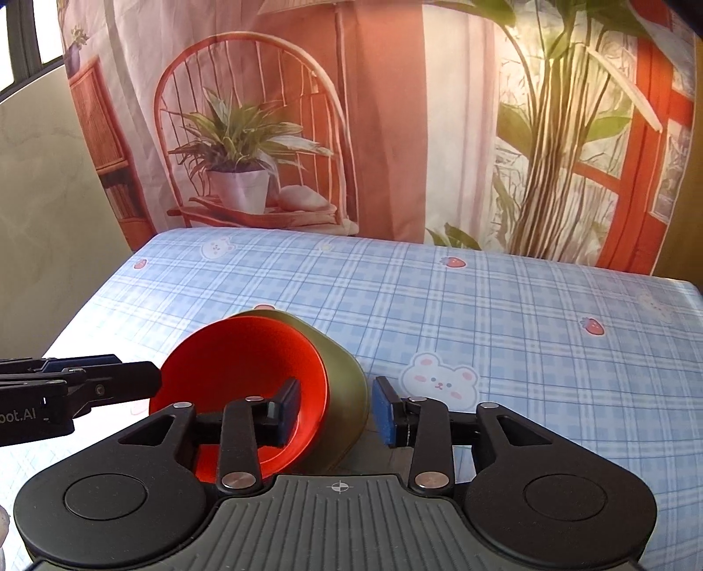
1. Would you say point (419,453) sits under 20 cm away from the camera? True or false?
true
2. Checking: how far is point (381,362) from my camera right now?
29.5 cm.
3. If you stretched a string from point (381,362) straight to point (326,372), how long would it be?
Roughly 11.0 cm in a straight line.
4. Tell me how far into the scene point (558,177) sits, measured from the camera.
Point (558,177) sits about 35.8 cm away.
